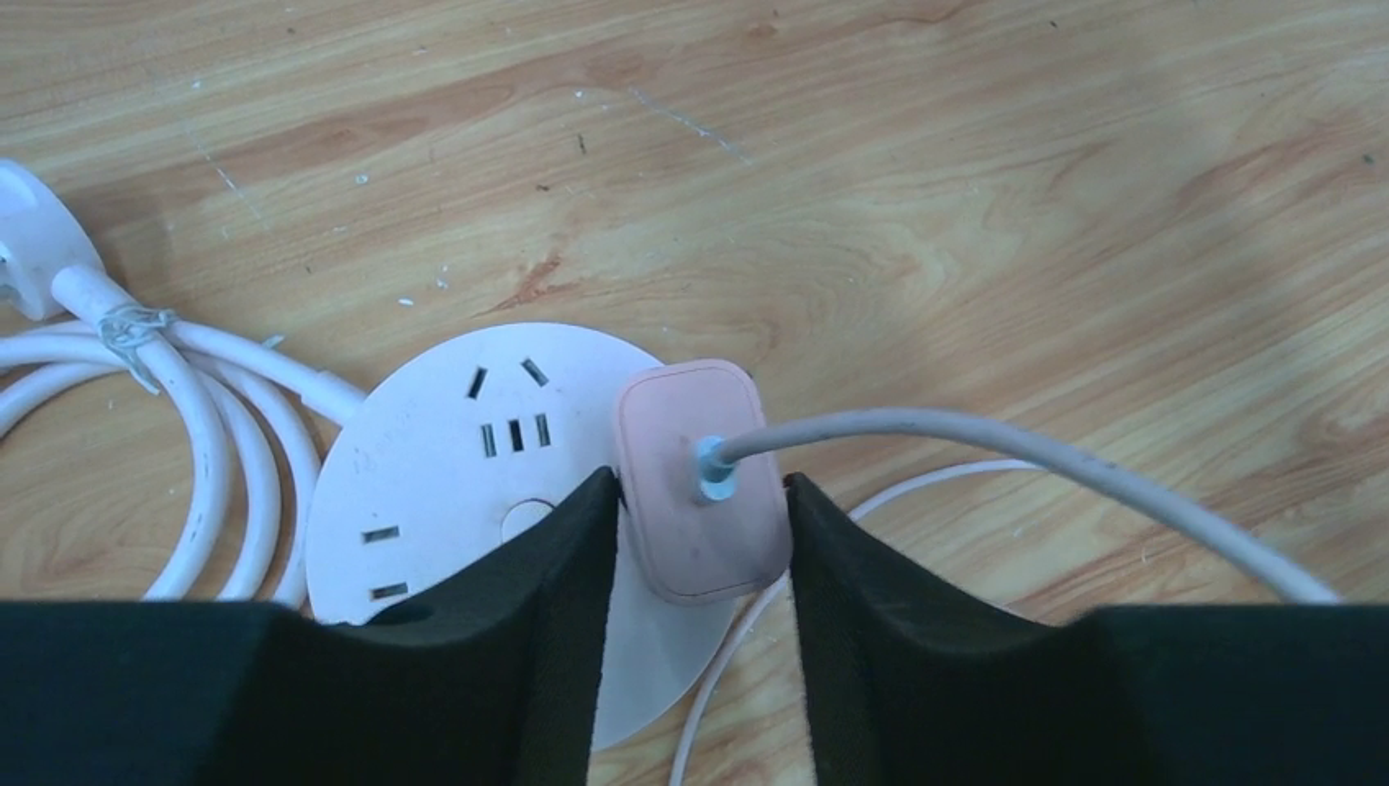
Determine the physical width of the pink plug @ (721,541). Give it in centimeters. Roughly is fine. 3 cm
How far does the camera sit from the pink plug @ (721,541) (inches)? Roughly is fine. 5 in
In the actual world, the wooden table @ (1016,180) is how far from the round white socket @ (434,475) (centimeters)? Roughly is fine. 20 cm
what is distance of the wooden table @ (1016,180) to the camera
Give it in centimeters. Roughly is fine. 23 cm
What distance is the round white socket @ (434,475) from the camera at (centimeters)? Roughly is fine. 16 cm
